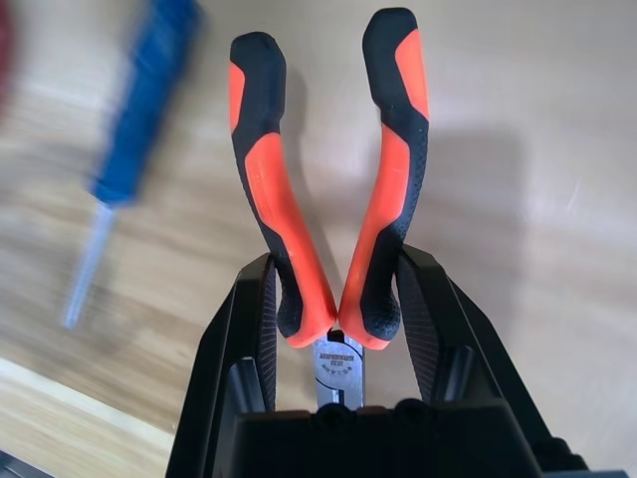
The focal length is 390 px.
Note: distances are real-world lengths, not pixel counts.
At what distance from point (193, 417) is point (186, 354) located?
0.128 m

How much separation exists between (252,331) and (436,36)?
131 mm

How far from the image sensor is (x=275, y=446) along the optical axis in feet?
0.195

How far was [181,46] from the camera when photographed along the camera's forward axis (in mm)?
167

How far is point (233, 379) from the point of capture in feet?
0.260

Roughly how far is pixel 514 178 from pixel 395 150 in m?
0.070

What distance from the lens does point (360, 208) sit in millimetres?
164

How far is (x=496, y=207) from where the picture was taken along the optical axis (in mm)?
152

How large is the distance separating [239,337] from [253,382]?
0.034 feet

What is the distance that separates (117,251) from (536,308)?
193mm

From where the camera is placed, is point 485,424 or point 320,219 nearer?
point 485,424

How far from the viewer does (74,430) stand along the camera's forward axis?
0.211 meters

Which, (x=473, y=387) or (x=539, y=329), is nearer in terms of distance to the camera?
(x=473, y=387)

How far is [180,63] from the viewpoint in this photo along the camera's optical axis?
6.71 inches

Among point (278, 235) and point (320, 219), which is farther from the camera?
point (320, 219)

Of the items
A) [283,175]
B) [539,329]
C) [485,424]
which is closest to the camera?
[485,424]

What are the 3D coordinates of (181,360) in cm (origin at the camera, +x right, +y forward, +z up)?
(-6.5, 19.1, -6.0)

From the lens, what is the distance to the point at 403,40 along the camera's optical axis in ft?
0.322

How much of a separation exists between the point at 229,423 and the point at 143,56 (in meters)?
0.156

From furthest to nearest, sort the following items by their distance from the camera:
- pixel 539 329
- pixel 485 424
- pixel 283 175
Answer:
pixel 539 329
pixel 283 175
pixel 485 424

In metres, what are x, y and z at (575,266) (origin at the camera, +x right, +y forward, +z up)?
(0.100, 0.148, -0.011)

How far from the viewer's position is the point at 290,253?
0.113m

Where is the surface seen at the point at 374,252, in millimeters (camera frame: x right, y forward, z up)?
(18, 114, -4)
